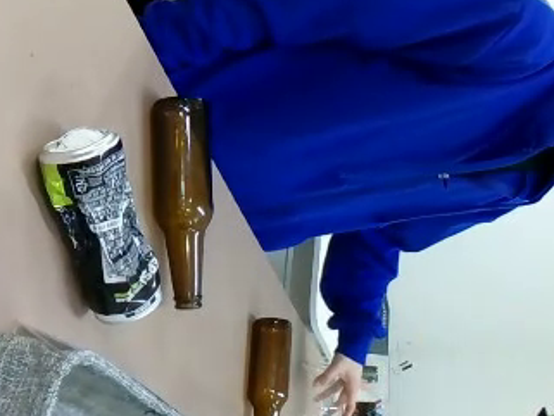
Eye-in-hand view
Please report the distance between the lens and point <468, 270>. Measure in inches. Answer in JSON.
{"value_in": 125.0}
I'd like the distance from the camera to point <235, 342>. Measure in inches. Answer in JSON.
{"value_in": 29.9}
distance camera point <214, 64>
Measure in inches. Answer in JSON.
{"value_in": 29.8}
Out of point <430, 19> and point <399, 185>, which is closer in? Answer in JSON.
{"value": "point <430, 19>"}
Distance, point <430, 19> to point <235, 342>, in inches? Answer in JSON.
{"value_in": 17.6}
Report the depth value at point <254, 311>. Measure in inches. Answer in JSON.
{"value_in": 33.0}
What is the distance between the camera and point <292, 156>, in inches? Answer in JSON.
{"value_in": 30.4}
